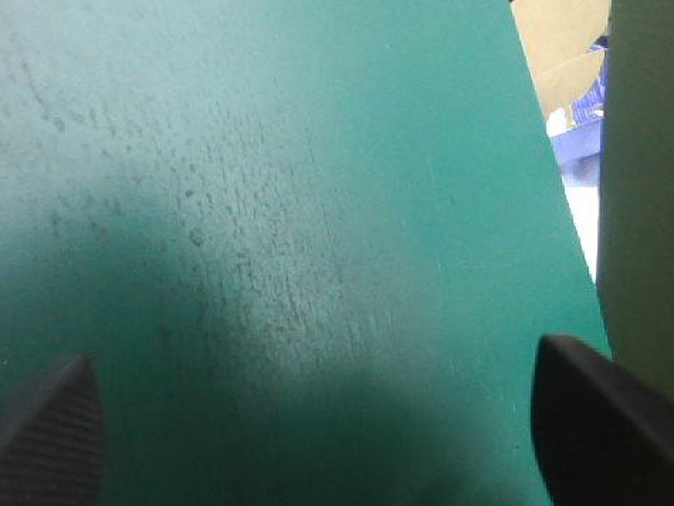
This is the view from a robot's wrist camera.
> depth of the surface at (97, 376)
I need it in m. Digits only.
0.121
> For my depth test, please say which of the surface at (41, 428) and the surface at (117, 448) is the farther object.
surface at (117, 448)
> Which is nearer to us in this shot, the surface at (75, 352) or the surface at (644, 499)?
surface at (644, 499)
